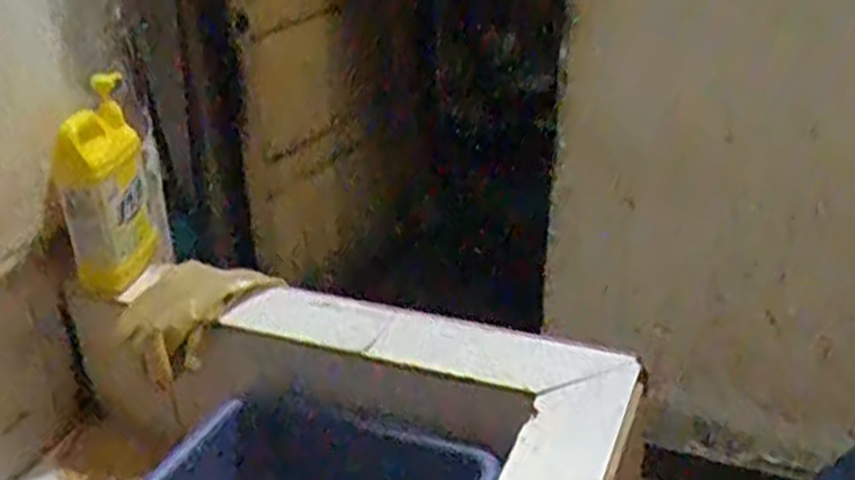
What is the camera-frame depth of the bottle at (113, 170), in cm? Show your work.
Opposite edges: (91, 76), (131, 283)
Real size across the view ≈ 27.4 cm
Apparent size = sqrt((131 - 91)^2 + (283 - 76)^2) = 211 px
Focal length ≈ 880 px
Distance = focal length * real size / apparent size = 880 * 27.4 / 211 = 114.3 cm
